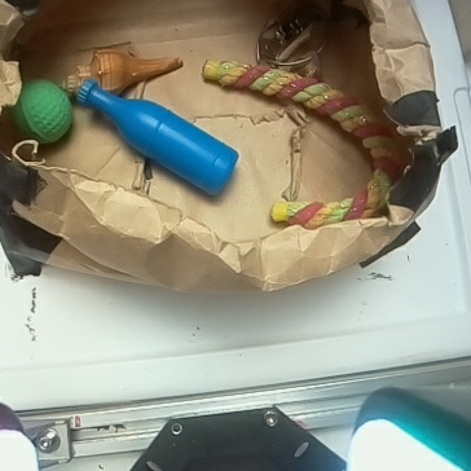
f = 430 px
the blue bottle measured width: 0.033 metres.
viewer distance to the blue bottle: 0.278 metres.
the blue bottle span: 0.114 metres.
